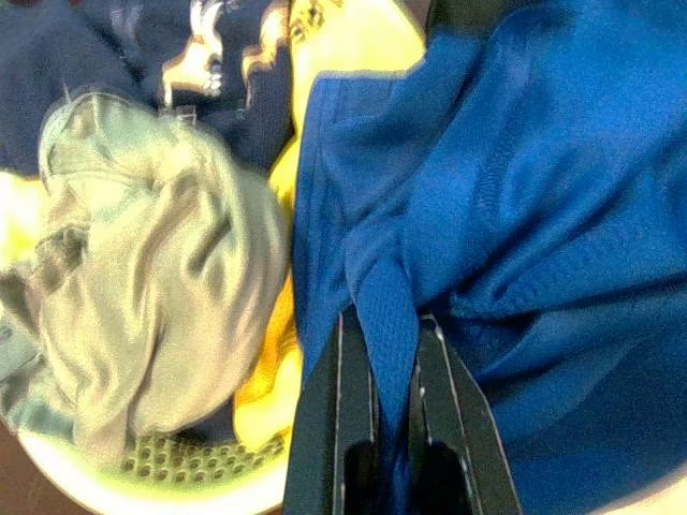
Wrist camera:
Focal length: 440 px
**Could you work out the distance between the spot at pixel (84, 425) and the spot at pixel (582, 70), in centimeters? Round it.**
About 20 centimeters

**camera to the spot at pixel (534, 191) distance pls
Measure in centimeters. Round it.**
About 10 centimeters

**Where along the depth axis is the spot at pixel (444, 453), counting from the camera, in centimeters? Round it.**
About 7 centimeters

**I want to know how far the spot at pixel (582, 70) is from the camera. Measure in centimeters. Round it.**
About 11 centimeters

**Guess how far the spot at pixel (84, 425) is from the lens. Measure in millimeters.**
About 167 millimeters

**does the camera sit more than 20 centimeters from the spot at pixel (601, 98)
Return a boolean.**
False

